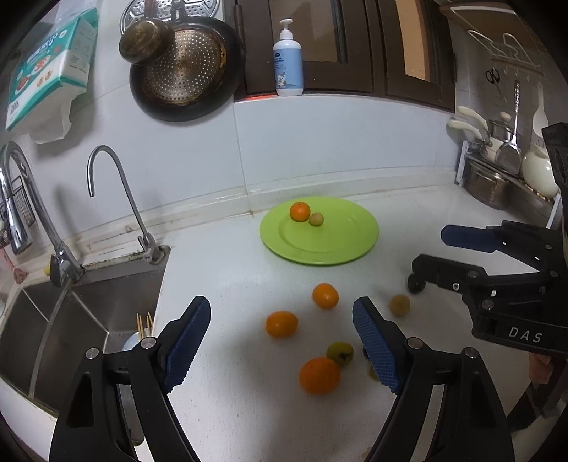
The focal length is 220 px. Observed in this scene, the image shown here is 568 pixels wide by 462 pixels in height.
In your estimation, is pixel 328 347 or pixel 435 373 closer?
pixel 435 373

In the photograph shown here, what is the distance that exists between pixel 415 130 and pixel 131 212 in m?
0.769

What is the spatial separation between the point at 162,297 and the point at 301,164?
389 mm

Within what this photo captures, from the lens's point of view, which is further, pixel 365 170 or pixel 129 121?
pixel 365 170

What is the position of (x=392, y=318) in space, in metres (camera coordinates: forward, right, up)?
(0.243, 0.142, -0.099)

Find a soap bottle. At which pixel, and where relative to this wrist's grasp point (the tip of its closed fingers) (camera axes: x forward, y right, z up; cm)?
[287,60], offset (19.7, 1.2, 39.8)

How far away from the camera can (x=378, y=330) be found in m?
0.081

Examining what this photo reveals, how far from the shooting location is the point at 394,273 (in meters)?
0.304

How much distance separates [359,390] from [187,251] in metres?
0.368

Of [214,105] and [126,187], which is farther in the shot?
[214,105]

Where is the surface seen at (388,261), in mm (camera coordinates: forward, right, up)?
(327, 175, -32)

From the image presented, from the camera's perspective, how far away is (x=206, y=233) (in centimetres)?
44.1

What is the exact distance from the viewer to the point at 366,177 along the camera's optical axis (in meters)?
0.507

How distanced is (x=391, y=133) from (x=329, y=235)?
0.338 m

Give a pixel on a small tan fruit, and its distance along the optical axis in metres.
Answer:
[316, 219], 0.405 metres

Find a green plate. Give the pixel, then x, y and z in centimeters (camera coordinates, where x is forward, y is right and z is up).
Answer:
(340, 248), at (35.3, 9.8, -1.3)

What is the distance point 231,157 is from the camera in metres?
0.424

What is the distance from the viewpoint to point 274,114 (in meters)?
0.390

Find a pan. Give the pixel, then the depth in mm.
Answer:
(184, 71), 264 mm

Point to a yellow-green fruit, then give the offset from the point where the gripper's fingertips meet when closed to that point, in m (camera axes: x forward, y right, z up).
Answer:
(339,352), offset (0.064, 0.059, -0.078)

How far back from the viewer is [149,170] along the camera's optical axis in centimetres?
39.0

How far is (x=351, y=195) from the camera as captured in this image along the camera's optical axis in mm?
524
